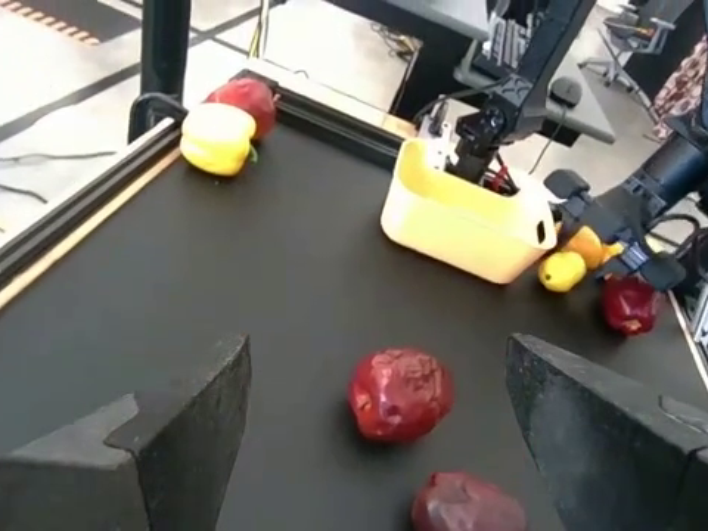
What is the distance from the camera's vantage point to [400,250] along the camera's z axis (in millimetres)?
580

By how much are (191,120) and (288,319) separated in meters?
0.259

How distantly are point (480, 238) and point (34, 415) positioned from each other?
17.55 inches

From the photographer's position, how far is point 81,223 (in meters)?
0.442

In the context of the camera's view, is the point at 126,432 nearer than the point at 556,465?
Yes

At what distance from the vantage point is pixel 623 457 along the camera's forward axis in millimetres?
70

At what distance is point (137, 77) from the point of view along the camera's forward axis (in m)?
2.331

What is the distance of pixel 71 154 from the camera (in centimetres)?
178.3

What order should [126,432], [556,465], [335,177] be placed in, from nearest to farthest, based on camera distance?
[126,432] < [556,465] < [335,177]

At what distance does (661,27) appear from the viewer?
5409mm

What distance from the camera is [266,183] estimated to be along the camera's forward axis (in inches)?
23.09

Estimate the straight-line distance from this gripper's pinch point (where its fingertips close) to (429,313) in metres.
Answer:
0.418

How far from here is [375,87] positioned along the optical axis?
113.63 inches

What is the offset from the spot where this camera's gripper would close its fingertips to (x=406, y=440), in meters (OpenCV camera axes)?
(0.034, 0.114, 0.258)

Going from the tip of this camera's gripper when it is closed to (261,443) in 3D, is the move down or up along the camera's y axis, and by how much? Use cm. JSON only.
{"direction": "down", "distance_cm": 11.3}

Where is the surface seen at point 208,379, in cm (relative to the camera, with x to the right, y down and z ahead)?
(-2.4, 1.9, 7.8)

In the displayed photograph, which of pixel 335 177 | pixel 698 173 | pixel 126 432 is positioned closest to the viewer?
pixel 126 432

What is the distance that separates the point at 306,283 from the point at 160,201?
7.11 inches

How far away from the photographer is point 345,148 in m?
0.713

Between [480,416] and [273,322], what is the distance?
20.9 cm

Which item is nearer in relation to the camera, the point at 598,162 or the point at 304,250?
the point at 304,250

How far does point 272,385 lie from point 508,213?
406 mm

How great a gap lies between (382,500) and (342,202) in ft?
1.198

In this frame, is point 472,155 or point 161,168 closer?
point 161,168

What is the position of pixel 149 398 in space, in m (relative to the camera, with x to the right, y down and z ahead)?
(-0.031, 0.020, 0.071)

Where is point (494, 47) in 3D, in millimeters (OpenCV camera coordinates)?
(281, -437, 969)

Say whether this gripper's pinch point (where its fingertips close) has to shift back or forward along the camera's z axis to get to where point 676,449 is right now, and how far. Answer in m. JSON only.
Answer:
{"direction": "back", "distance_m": 0.049}
